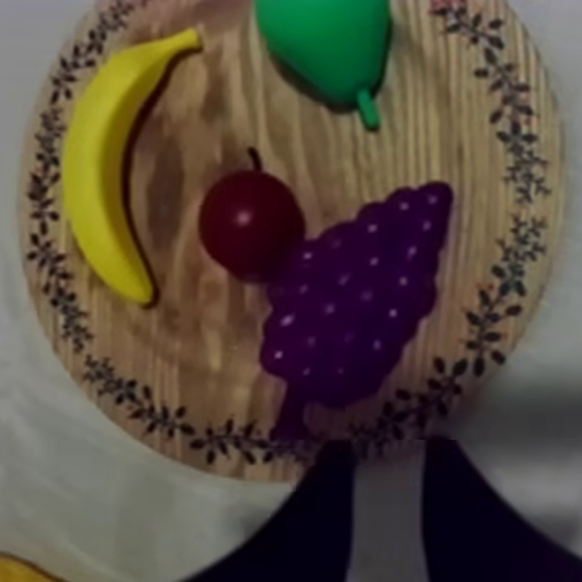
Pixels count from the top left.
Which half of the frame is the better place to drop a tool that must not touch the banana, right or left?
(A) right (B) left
A
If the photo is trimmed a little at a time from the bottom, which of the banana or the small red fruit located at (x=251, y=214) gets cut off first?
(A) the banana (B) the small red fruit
B
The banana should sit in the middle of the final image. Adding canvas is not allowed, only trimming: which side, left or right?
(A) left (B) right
B
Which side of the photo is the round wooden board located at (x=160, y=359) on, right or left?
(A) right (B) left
B
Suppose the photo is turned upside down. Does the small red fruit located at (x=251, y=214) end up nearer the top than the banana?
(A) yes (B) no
A
